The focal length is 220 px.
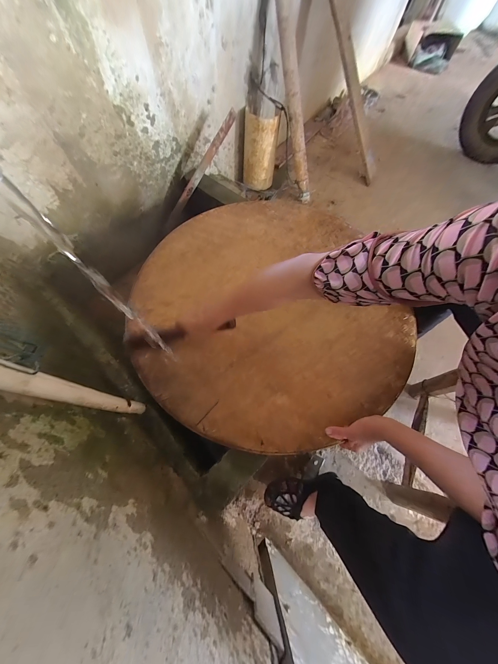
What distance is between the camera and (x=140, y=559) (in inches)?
8.02

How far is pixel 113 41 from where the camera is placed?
1.655ft

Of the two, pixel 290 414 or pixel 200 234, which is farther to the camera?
pixel 200 234

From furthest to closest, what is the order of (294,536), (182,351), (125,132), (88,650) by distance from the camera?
(125,132), (294,536), (182,351), (88,650)

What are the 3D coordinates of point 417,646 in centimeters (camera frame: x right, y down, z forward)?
(18.4, 34.3, 23.6)

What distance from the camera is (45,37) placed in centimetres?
43.0

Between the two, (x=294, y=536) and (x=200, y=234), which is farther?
(x=200, y=234)

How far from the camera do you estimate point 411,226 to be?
1.357 m

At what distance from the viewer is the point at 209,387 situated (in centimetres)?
49.4

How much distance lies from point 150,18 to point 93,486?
98.9 cm

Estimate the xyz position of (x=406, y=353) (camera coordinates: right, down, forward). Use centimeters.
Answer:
(40.0, 5.6, 54.8)

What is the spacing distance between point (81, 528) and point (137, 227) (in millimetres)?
923

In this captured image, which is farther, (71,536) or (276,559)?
(276,559)

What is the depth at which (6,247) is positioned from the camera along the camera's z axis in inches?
21.91

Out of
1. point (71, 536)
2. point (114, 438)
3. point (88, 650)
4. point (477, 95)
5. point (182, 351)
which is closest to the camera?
point (88, 650)

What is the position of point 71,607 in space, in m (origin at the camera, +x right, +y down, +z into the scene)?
(-0.110, 0.170, 0.133)

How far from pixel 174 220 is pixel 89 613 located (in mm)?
1018

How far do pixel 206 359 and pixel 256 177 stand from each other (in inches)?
38.99

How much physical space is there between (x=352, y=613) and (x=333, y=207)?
58.62 inches

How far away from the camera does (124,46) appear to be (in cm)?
52.2

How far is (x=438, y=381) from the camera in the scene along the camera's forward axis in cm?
62.8

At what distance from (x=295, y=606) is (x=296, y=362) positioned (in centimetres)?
44.6

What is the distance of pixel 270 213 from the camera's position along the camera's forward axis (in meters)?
0.734
